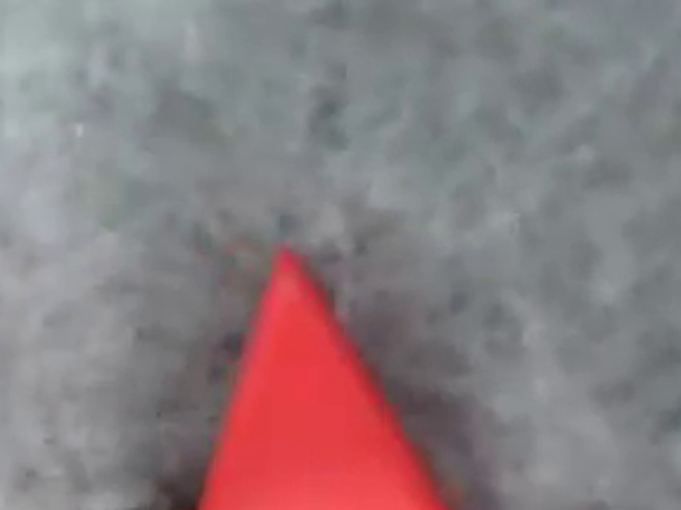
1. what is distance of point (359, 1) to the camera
Roughly 9.6 cm.
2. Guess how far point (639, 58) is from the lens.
Roughly 9.9 cm.
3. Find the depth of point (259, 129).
Roughly 10.1 cm.
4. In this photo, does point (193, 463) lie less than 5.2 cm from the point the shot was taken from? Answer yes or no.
No.
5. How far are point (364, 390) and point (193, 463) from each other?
Roughly 2.1 cm.
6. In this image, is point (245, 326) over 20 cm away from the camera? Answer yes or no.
No.
